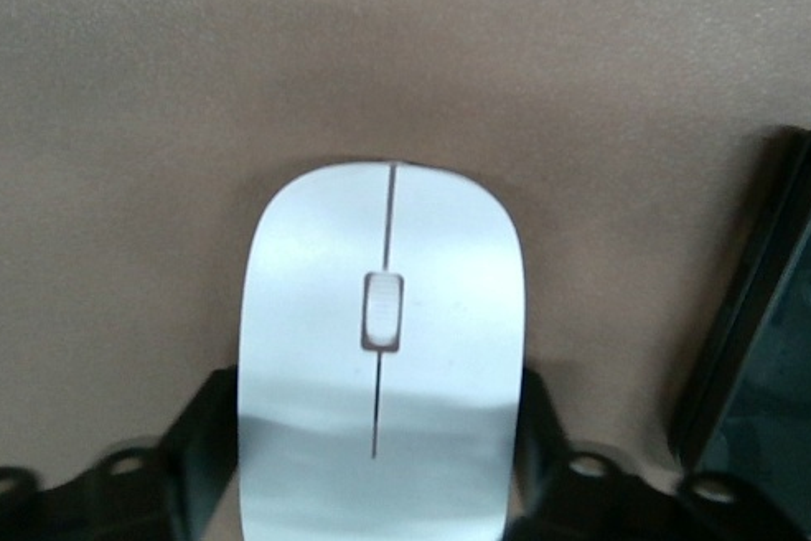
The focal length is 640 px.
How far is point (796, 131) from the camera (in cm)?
13.5
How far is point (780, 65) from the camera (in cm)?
13.2
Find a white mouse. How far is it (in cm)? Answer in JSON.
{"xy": [383, 340], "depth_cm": 13.0}
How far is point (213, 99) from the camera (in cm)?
13.7
